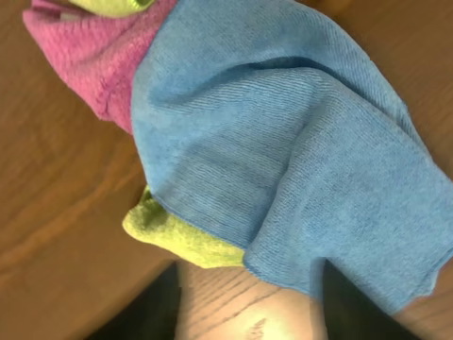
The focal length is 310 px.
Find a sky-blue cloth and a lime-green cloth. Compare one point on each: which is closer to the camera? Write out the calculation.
Sky-blue cloth: pixel (288, 163), depth ≈ 22.2 cm
Lime-green cloth: pixel (151, 226), depth ≈ 25.9 cm
Comparison: 22.2 < 25.9
Closer: sky-blue cloth
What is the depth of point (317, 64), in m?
0.225
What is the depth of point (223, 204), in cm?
23.4
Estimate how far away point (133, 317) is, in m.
0.066
